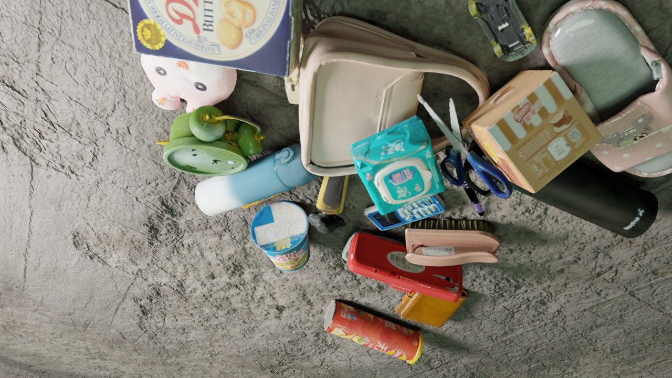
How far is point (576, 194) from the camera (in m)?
0.603
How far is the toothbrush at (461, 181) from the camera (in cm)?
68.3
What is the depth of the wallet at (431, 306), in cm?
95.4
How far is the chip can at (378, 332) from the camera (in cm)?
105.0
